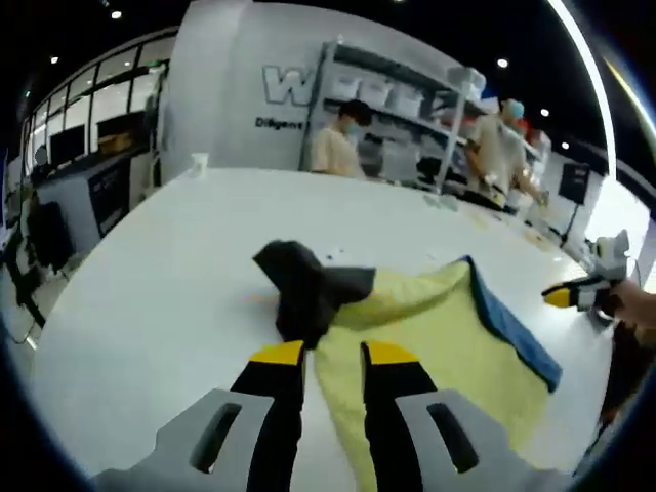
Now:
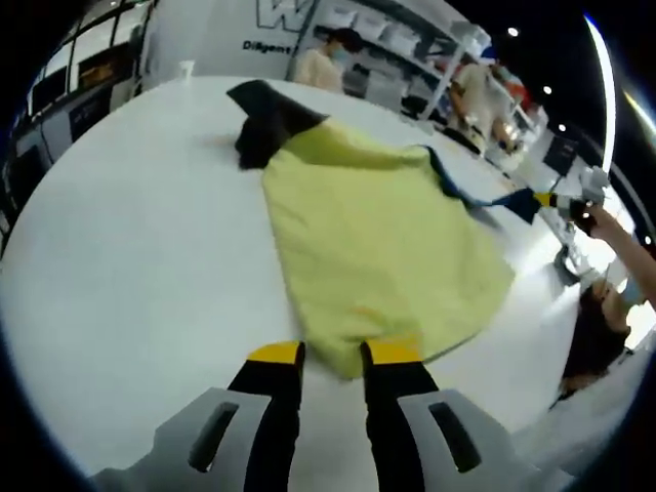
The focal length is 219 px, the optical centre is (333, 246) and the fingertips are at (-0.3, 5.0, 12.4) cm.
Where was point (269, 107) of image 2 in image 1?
[307, 284]
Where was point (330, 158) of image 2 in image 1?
[382, 318]
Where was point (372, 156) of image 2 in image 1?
[421, 300]
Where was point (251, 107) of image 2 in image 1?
[285, 280]
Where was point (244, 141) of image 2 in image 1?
[285, 327]
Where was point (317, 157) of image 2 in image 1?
[368, 323]
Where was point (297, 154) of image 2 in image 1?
[346, 325]
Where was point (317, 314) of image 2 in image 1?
out of view
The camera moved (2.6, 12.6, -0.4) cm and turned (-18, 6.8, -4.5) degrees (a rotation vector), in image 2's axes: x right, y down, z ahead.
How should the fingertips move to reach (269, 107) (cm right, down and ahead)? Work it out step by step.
Match in image 1: (307, 284)
Lens distortion: too large to triangulate
Depth: about 20.1 cm
Right of the camera: about -7.2 cm
Down from the camera: about -15.6 cm
From the fingertips = (right, down, depth) - fingertips = (-7.2, -15.6, 20.1) - (-0.3, 5.0, 12.4) = (-6.9, -20.6, 7.7) cm
If I closed now, would that point be between the fingertips? no
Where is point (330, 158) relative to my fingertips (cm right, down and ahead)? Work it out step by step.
Match in image 1: (382, 318)
Lens distortion: too large to triangulate
Depth: about 27.2 cm
Right of the camera: about -0.4 cm
Down from the camera: about -11.6 cm
From the fingertips = (right, down, depth) - fingertips = (-0.4, -11.6, 27.2) - (-0.3, 5.0, 12.4) = (-0.1, -16.6, 14.8) cm
If I closed now, would that point be between the fingertips? no
